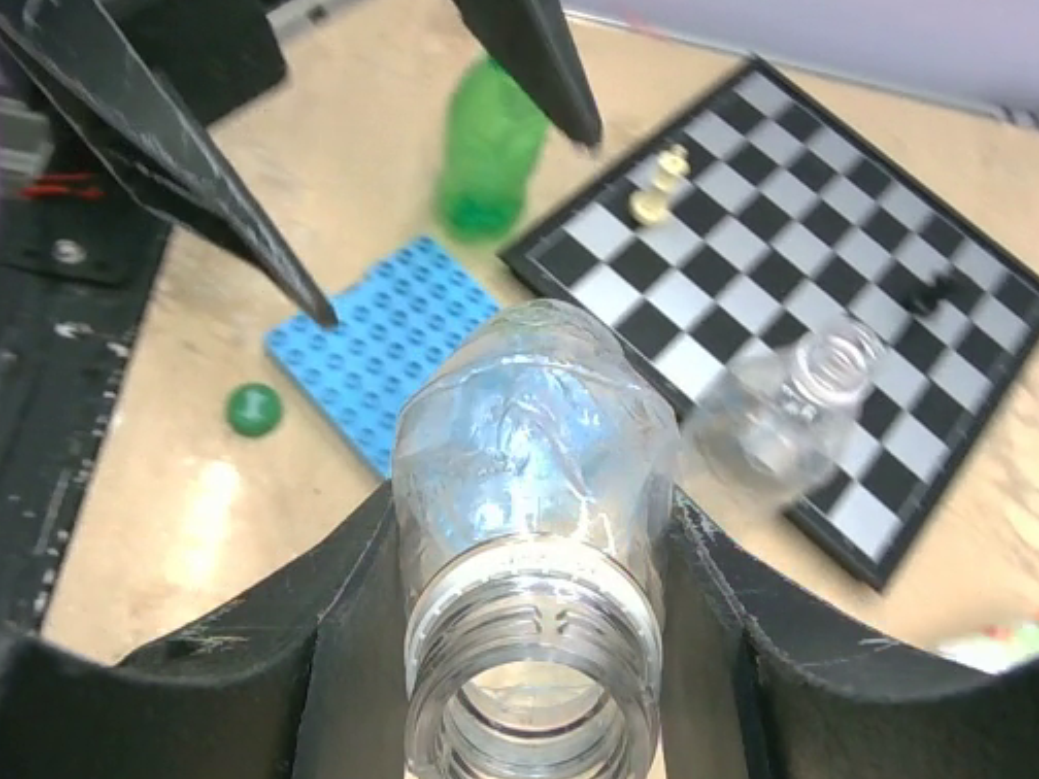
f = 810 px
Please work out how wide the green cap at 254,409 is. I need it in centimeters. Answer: Around 2.9cm, I'd say.
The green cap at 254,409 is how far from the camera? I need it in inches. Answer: Close to 17.7in.
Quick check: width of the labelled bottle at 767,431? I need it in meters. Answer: Best guess: 0.059m.
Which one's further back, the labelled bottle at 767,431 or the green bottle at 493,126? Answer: The green bottle is the farther one.
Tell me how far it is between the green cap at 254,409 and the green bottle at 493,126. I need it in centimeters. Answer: My estimate is 20.7cm.
